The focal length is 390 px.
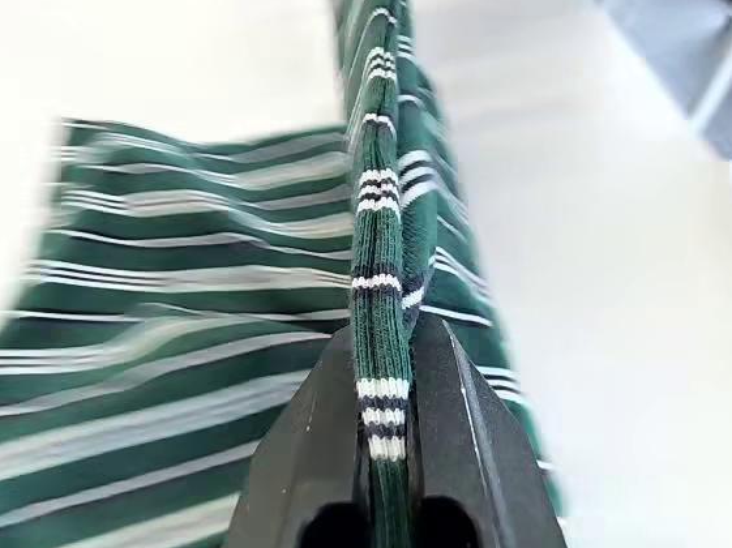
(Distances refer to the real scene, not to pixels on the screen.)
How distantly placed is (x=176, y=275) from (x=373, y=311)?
0.488 ft

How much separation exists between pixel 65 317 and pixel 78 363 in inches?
1.01

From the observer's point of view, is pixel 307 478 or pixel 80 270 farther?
pixel 80 270

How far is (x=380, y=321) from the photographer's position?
0.066 meters

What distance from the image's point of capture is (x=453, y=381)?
62mm

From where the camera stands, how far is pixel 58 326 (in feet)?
0.569

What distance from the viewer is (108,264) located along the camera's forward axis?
0.190 meters

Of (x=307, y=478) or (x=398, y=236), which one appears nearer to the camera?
(x=307, y=478)

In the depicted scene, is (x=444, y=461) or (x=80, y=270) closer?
(x=444, y=461)

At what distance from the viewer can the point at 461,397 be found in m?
0.060

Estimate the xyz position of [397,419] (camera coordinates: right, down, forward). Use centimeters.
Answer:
(0.5, 2.3, 6.0)

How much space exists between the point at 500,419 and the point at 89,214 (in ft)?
0.742

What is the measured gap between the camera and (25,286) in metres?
0.185

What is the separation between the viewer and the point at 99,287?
0.601ft

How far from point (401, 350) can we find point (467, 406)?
0.014 metres

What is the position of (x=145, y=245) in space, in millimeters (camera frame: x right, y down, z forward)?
(-109, -14, 198)

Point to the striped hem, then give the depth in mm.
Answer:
(380, 367), 63 mm

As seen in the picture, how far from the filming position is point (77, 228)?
7.86 inches
